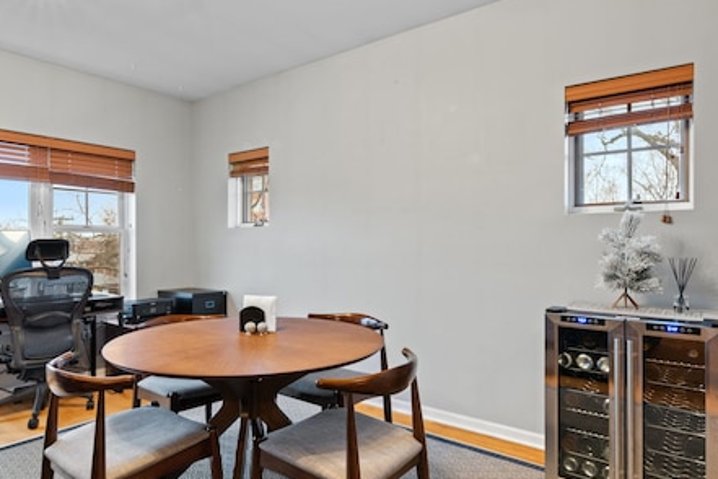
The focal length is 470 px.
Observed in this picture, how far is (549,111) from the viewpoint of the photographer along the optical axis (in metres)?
2.73

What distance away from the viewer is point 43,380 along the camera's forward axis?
3031mm

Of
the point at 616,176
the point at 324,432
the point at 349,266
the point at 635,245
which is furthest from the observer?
the point at 349,266

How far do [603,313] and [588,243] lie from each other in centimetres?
60

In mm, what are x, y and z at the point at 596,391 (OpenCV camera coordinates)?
(1025, 668, 2146)

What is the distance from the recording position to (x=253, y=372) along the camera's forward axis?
5.04ft

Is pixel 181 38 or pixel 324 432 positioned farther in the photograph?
pixel 181 38

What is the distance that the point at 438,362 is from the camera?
122 inches

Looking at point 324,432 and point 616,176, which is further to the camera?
point 616,176

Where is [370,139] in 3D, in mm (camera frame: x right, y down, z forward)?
(64, -710, 3385)

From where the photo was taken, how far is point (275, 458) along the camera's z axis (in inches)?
63.2

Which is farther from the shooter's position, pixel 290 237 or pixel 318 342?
pixel 290 237

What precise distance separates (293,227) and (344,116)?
3.15ft

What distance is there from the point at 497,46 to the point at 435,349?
6.22 feet

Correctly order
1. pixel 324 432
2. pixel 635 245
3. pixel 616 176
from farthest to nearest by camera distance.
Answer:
pixel 616 176, pixel 635 245, pixel 324 432

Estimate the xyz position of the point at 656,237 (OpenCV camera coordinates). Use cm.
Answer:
(144, -1, 246)

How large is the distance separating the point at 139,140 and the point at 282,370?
11.1ft

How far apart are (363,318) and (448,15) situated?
6.40 feet

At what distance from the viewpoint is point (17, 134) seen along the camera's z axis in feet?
10.8

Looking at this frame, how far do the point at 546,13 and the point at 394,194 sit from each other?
134 cm

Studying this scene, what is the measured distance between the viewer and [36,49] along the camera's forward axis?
3225 millimetres

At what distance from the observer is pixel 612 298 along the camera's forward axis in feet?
8.40

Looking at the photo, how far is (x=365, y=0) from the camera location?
9.16 ft
